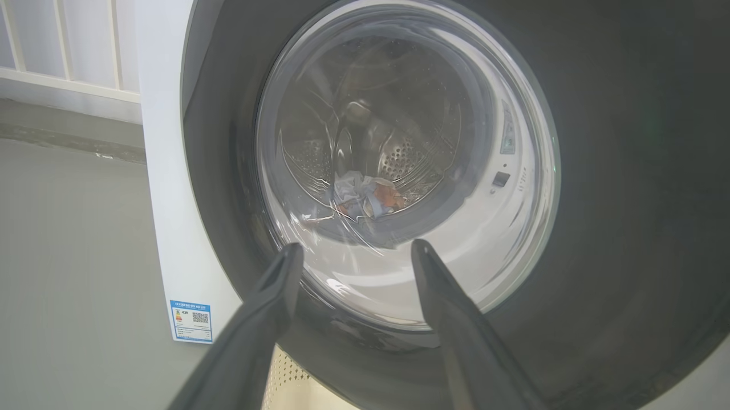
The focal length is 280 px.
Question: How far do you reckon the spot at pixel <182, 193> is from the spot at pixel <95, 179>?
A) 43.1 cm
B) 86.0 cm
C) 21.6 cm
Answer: B)

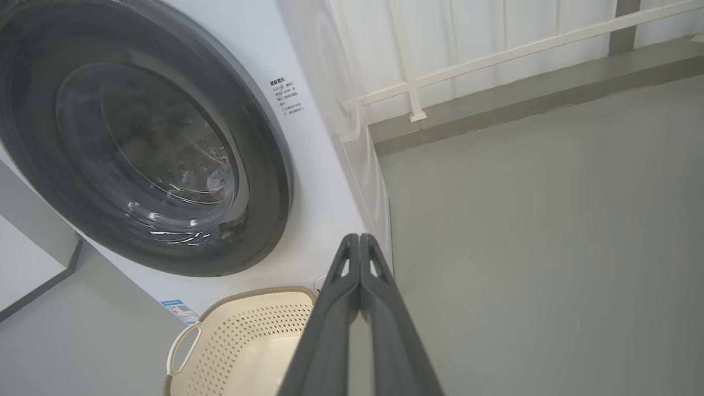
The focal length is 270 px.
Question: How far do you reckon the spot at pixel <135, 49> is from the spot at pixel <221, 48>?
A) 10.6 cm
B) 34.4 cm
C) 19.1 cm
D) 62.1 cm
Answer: A)

